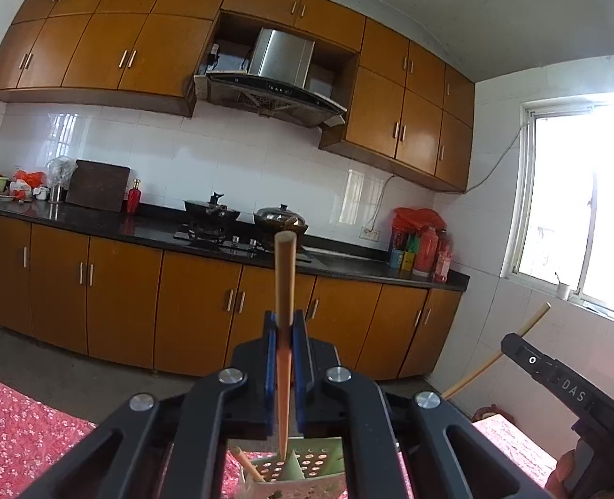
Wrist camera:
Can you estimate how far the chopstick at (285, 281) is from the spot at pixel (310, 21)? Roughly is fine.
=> approximately 1.9 m
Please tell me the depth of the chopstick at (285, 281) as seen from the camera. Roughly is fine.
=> approximately 0.1 m
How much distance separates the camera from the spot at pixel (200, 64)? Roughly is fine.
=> approximately 1.3 m
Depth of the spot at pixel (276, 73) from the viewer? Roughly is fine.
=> approximately 1.4 m
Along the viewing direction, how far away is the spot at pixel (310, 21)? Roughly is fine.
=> approximately 1.4 m
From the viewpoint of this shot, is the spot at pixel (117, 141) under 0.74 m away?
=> no
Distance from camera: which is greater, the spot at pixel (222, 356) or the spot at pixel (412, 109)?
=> the spot at pixel (412, 109)
